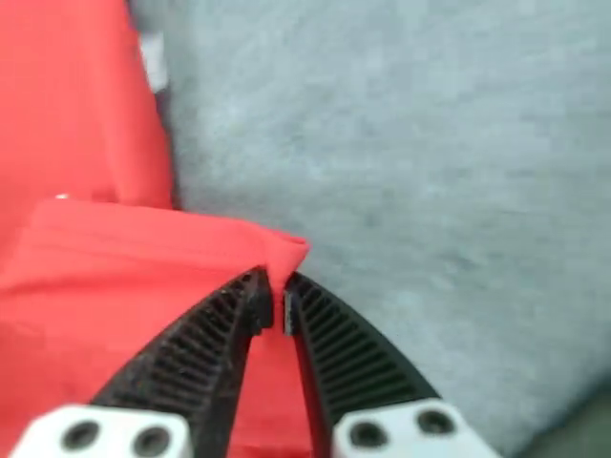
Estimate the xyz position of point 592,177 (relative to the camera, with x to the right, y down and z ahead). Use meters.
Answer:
(0.118, -0.019, 0.175)

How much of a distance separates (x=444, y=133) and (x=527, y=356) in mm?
108

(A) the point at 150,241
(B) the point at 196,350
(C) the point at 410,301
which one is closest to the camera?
(B) the point at 196,350

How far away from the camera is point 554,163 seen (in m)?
0.174

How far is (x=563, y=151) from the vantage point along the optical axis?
0.172 meters

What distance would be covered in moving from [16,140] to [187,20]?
7.8cm

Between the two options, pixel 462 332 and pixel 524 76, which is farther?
pixel 462 332

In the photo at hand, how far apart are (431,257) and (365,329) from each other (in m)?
0.090

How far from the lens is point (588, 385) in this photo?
200 millimetres

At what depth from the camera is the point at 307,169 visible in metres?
0.172

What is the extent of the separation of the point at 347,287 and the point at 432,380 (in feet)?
0.200

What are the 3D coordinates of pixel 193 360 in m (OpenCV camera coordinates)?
(-0.023, 0.029, 0.092)

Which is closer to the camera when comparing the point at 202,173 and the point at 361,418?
the point at 361,418

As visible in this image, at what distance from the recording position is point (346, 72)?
163mm

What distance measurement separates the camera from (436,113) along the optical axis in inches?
6.59

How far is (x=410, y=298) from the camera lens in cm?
18.7

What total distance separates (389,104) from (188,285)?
10.4cm

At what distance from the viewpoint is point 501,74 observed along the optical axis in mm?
164

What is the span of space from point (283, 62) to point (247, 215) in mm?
60

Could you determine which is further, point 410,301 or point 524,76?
point 410,301

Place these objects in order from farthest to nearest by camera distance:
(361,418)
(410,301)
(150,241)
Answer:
1. (410,301)
2. (150,241)
3. (361,418)

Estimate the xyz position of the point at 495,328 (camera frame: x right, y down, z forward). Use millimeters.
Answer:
(85, 46, 191)

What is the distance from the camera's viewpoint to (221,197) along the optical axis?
174 mm
